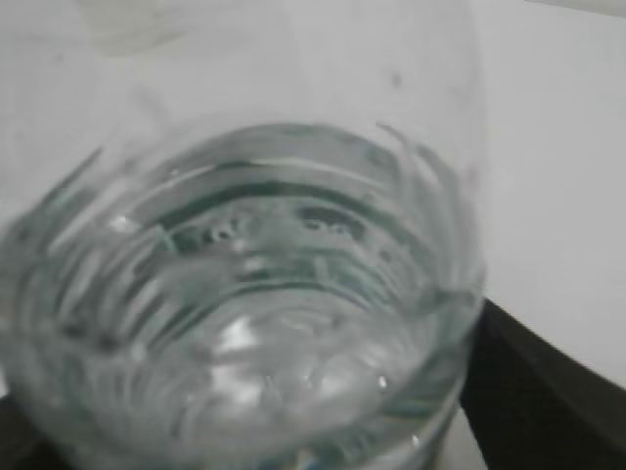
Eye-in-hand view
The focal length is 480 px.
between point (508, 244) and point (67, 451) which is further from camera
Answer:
Point (508, 244).
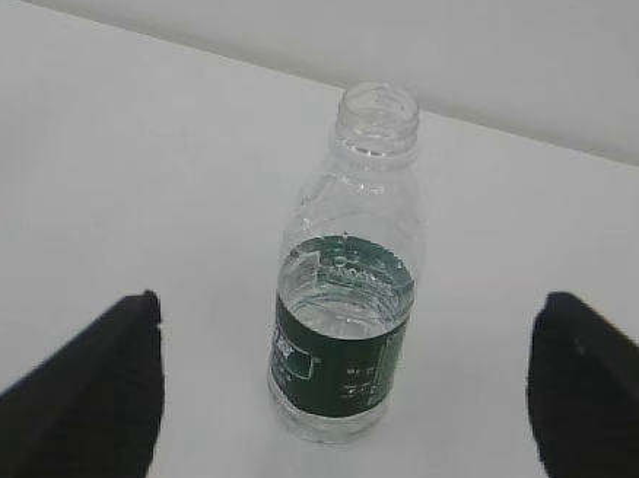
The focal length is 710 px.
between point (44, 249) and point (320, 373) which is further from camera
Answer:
Point (44, 249).
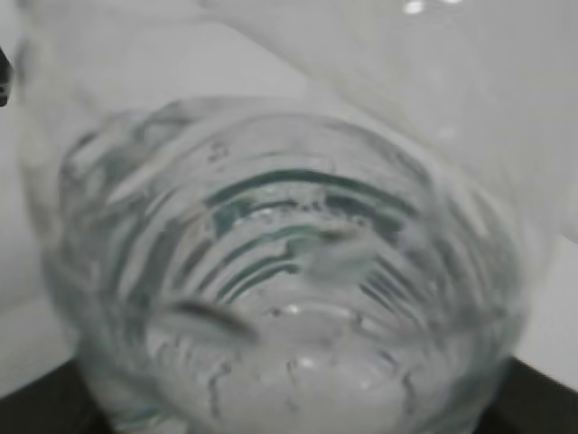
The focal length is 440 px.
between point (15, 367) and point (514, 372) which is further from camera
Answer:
Point (15, 367).
